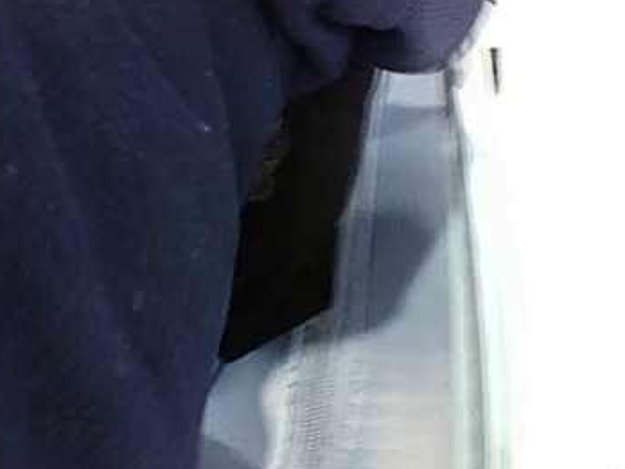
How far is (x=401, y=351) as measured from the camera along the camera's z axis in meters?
0.177

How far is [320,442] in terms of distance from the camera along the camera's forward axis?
0.168m

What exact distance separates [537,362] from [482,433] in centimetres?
13.6

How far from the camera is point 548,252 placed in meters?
0.311

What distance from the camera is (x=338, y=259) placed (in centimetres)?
20.1

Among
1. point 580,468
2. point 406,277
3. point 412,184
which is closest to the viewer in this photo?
point 406,277

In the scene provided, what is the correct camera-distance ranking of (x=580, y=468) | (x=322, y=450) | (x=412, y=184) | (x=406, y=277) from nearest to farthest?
(x=322, y=450) < (x=406, y=277) < (x=412, y=184) < (x=580, y=468)

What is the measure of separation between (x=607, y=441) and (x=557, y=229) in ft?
0.392

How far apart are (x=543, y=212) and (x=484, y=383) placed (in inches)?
7.64

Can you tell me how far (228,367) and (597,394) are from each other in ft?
0.592

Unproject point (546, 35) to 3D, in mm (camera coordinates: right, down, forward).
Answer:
(181, -152, 430)

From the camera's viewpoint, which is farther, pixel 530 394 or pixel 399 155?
pixel 530 394

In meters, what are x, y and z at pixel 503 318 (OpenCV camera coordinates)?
(0.055, 0.024, 0.169)

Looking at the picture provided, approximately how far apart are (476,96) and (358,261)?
0.076 m

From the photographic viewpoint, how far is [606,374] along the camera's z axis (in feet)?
0.891

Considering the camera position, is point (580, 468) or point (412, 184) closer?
point (412, 184)

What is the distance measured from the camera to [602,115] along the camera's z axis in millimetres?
379

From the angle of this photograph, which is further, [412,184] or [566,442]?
[566,442]

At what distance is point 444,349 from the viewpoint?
0.564 ft

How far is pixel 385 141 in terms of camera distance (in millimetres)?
232

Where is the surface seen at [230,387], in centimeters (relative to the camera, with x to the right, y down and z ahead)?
(-2.6, 5.0, 19.4)

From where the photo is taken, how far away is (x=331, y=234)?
20.1 centimetres

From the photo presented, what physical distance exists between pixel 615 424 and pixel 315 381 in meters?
0.167
